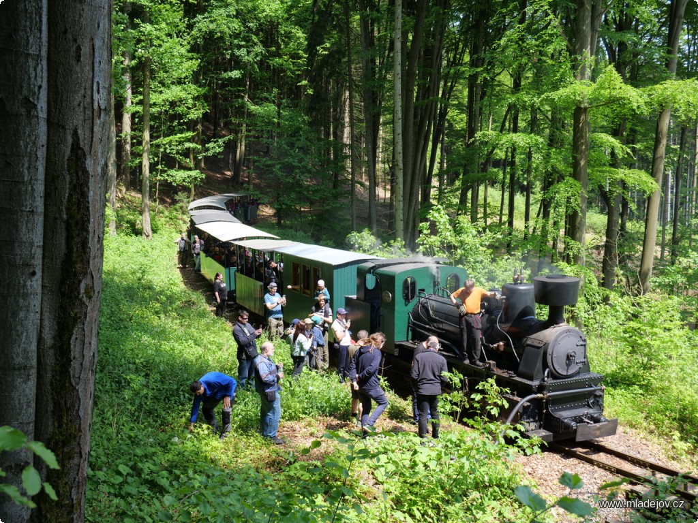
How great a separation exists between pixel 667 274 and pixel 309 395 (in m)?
14.4

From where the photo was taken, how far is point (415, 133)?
25.3 meters

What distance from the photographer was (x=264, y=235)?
18703mm

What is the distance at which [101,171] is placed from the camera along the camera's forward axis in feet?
8.89

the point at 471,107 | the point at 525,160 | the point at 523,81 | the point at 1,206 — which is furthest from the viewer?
the point at 471,107

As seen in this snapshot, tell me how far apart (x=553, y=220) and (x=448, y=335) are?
6026 mm

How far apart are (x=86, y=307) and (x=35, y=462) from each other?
0.75m

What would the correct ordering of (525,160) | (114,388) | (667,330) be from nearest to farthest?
(114,388)
(667,330)
(525,160)

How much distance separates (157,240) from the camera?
84.4 ft

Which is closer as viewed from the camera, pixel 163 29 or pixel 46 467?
pixel 46 467

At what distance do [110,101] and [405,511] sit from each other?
15.6ft

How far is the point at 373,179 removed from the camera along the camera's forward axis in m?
24.4

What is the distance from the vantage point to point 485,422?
322 inches

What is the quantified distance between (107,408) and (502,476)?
16.8 feet

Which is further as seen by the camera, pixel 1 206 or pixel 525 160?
pixel 525 160

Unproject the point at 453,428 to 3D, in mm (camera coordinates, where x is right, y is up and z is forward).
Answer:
(1550, -2469, 7906)

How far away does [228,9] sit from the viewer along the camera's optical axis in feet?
95.6

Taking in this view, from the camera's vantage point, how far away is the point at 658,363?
33.1 ft

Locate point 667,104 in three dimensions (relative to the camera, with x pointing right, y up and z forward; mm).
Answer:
(7077, 3489, 11852)

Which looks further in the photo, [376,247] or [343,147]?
[343,147]

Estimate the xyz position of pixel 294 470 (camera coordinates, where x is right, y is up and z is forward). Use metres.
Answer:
(-0.55, -2.12, 5.40)

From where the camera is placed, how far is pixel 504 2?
782 inches

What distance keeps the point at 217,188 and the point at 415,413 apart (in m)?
33.4
